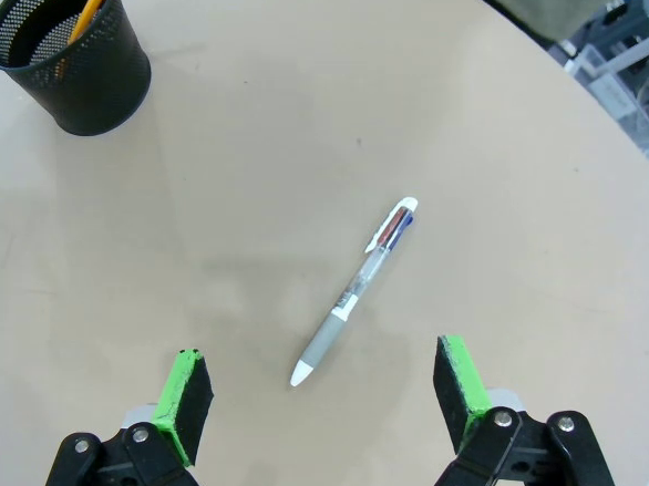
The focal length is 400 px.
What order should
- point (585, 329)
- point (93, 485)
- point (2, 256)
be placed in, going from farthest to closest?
point (585, 329)
point (2, 256)
point (93, 485)

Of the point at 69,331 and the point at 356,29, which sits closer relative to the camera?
the point at 69,331

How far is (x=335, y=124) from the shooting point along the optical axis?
10.39 inches

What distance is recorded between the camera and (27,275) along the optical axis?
0.22m

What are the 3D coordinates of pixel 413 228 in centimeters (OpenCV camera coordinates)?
(5.9, -1.0, 26.3)

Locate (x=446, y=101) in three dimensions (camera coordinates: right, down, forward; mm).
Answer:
(92, -107, 281)

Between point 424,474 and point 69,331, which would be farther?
point 424,474

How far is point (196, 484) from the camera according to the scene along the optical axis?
0.238 ft

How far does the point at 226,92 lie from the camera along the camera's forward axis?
25.5cm

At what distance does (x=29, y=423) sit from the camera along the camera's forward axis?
20.3 cm

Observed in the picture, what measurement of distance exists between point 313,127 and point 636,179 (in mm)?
317

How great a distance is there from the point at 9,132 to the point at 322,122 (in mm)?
235

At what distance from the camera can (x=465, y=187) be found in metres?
0.27

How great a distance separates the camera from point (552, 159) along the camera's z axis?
11.46 inches

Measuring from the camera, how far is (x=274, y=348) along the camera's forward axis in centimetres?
23.8

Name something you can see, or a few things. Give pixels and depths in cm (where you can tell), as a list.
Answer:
- silver-grey pen (357, 292): 24.3 cm
- mesh cup (68, 58)

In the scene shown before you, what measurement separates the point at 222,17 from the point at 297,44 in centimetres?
6.2

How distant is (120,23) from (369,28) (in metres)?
0.18
